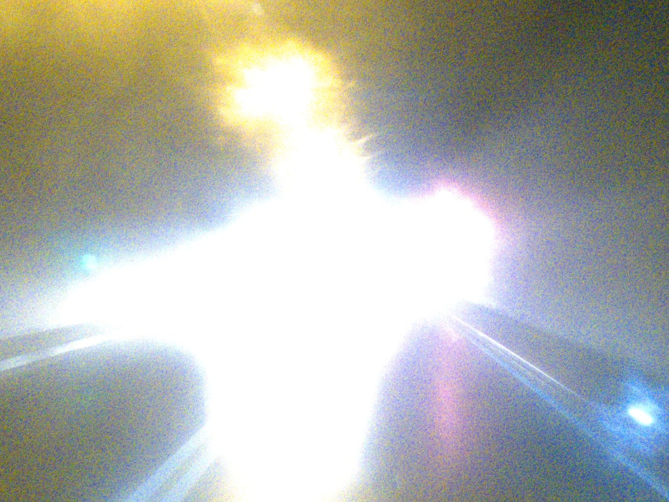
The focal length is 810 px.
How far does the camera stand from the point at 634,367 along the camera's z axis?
408 inches

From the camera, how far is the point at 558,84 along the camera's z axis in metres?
14.3

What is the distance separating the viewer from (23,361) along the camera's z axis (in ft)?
38.7

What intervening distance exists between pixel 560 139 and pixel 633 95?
13.8 feet

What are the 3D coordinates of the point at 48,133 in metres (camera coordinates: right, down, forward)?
(-5.51, -2.15, 16.19)

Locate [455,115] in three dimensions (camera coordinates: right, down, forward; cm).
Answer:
(305, -324, 2028)

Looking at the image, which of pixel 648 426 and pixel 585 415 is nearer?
pixel 648 426

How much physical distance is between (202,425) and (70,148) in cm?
1130

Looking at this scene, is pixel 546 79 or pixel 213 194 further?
pixel 213 194

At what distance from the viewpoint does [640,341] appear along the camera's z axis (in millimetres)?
11097

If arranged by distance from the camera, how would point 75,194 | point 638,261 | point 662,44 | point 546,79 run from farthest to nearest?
point 75,194
point 546,79
point 638,261
point 662,44

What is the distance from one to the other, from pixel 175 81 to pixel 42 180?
10.6 feet

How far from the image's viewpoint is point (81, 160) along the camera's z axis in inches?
729

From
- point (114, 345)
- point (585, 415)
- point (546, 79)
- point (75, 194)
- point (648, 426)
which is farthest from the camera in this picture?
point (75, 194)

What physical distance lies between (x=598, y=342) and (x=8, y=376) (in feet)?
28.7

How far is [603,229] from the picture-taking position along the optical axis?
13.2 m

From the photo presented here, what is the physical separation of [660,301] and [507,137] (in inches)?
392

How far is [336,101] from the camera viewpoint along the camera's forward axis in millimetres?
18740

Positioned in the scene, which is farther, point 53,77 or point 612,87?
point 53,77

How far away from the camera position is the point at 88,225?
19.4 meters

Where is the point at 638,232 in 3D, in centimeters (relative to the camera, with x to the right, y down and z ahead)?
(439, -25, 1150)

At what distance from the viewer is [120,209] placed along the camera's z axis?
2127 cm

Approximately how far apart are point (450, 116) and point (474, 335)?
236 inches
